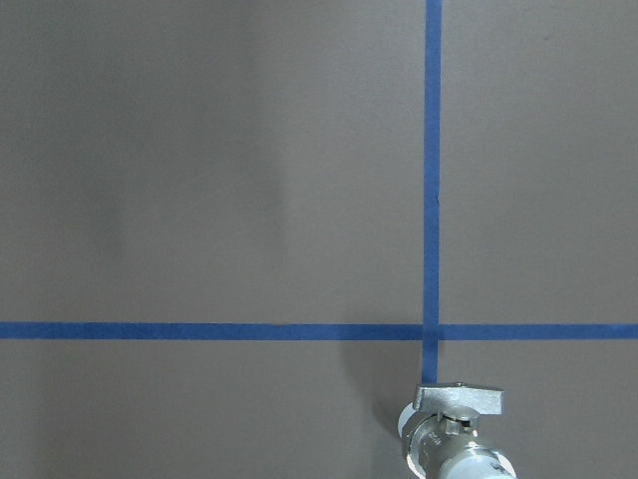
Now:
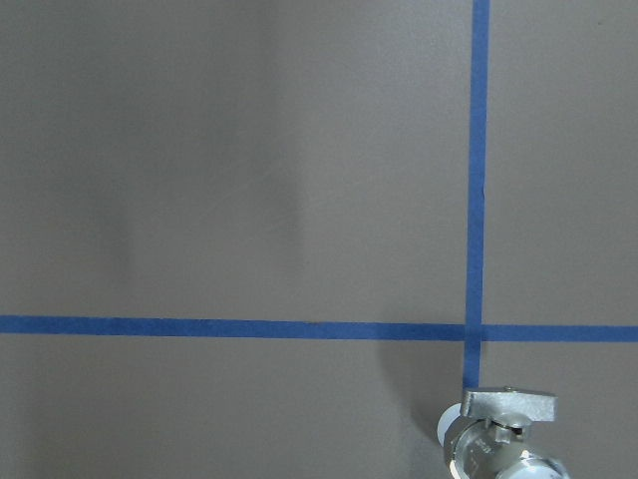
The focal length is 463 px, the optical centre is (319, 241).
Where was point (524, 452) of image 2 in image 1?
[471, 442]
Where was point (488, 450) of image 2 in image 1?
[439, 442]
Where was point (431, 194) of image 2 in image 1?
[388, 201]
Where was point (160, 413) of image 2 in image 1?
[132, 414]
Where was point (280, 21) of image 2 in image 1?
[243, 39]
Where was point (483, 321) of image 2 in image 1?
[440, 321]
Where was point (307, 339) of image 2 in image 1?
[272, 341]
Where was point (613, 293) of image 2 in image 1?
[562, 293]
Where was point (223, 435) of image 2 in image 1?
[193, 434]
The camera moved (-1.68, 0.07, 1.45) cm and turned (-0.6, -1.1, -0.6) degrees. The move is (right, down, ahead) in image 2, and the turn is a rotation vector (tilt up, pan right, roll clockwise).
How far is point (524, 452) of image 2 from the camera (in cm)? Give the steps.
In image 1: (471, 442)
Lens distortion: small
Corrected for the turn = (471, 442) rotated by (0.6, 1.1, 0.6) degrees = (478, 439)
Parallax in x = 478 − 524 = -46 px
Pixels from centre = 478 − 319 = 159 px
Depth = (focal length × move right − pixels from centre × move ahead) / parallax = (463 × (-1.68) − 159 × 1.45) / (-46) = (-777.84 − 230.55) / (-46) = -1008.39 / (-46) = 21.9 cm
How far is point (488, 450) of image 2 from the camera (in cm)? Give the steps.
In image 1: (439, 442)
Lens distortion: small
Corrected for the turn = (439, 442) rotated by (0.6, 1.1, 0.6) degrees = (446, 439)
Parallax in x = 446 − 488 = -42 px
Pixels from centre = 446 − 319 = 127 px
Depth = (focal length × move right − pixels from centre × move ahead) / parallax = (463 × (-1.68) − 127 × 1.45) / (-42) = (-777.84 − 184.15) / (-42) = -961.99 / (-42) = 22.9 cm
